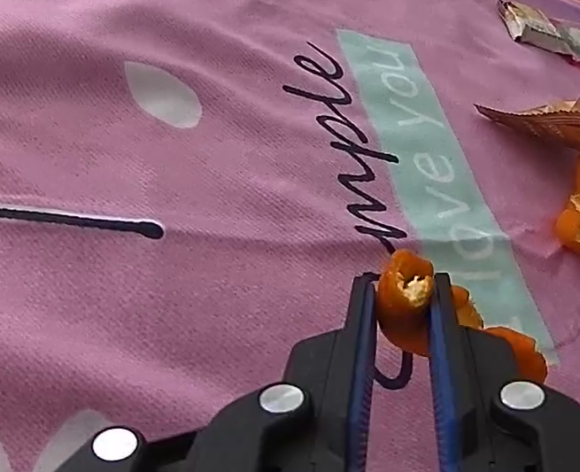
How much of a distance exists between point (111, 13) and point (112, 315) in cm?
12.0

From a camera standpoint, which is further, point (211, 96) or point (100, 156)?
point (211, 96)

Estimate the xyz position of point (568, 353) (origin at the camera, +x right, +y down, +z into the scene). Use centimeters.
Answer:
(10.5, 4.9, 18.9)

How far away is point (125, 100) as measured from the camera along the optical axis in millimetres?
184

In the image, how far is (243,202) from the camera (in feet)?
0.601

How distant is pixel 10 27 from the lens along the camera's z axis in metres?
0.171

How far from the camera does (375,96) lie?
0.241m

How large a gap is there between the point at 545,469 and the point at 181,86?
179 millimetres

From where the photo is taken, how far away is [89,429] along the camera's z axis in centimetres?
12.5

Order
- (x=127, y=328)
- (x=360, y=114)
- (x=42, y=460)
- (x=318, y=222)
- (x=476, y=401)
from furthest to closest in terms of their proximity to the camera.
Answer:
(x=360, y=114) → (x=318, y=222) → (x=127, y=328) → (x=42, y=460) → (x=476, y=401)

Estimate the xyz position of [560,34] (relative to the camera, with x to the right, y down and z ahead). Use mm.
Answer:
(199, -148, 348)

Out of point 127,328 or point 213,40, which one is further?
point 213,40

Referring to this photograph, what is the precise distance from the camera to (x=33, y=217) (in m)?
0.150

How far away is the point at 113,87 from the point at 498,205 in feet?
0.545

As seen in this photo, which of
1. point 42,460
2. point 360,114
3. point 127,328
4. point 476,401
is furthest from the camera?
point 360,114

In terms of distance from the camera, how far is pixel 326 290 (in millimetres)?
176

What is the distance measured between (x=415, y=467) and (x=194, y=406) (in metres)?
0.065

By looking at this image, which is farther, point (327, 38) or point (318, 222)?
point (327, 38)

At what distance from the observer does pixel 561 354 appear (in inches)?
7.42

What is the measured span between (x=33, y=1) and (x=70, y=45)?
0.114 ft

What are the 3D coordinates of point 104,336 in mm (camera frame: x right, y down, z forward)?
(-51, 28, 141)

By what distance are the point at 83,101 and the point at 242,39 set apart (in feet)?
0.271

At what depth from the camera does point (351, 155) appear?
21.3 cm
